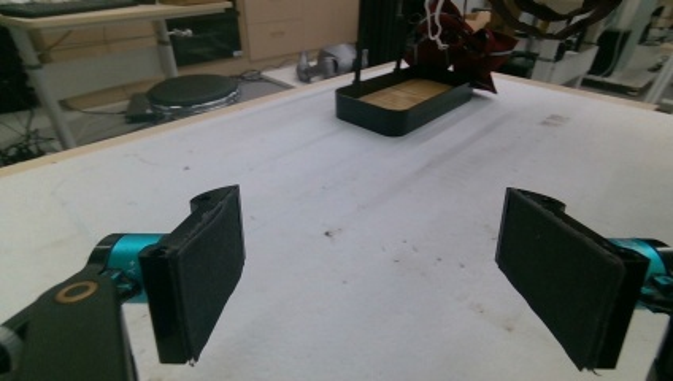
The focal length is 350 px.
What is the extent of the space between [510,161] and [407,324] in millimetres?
224

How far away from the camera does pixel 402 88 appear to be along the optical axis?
1.580 ft

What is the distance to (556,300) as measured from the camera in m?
0.077

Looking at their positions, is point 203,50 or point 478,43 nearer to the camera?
point 478,43

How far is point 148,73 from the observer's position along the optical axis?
1770mm

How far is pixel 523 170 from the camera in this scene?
0.317m

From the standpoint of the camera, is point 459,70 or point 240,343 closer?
point 240,343

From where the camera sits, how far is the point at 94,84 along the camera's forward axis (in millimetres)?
1586

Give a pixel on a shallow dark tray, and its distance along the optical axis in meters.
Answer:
(397, 111), 0.354 meters

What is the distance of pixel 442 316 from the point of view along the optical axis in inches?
7.26

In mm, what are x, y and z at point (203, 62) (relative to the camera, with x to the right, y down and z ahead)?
(-974, -938, 2517)

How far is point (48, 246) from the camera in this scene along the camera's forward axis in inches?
8.77

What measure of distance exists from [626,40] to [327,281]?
3167 mm

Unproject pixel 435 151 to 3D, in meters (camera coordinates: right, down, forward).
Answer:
(0.099, -0.039, 0.346)

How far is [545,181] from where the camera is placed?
0.302m

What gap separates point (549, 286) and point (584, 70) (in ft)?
9.494

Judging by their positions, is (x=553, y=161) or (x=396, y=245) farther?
(x=553, y=161)

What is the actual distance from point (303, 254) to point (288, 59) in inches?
117.53
